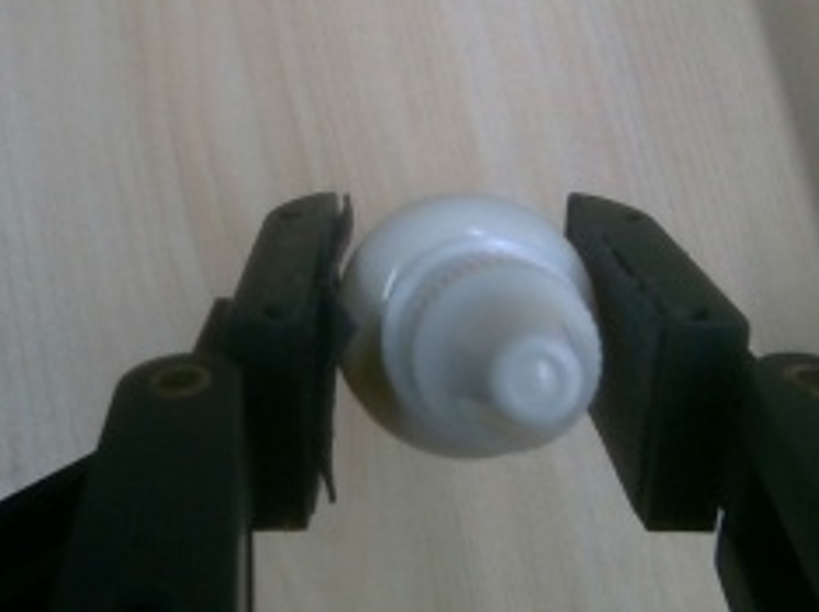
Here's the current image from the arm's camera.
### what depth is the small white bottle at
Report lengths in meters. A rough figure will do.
0.07

